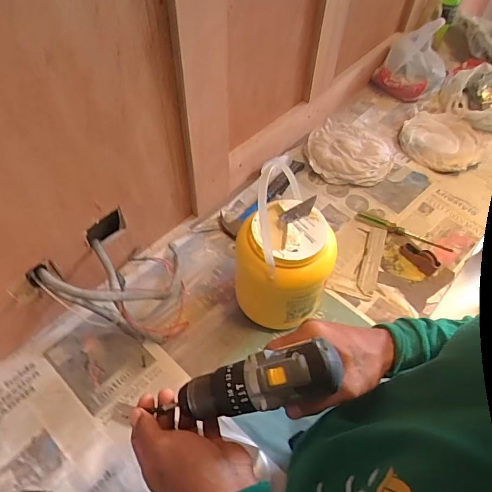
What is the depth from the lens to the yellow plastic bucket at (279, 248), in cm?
65.7
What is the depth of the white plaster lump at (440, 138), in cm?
95.9
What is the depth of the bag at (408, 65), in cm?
101.6
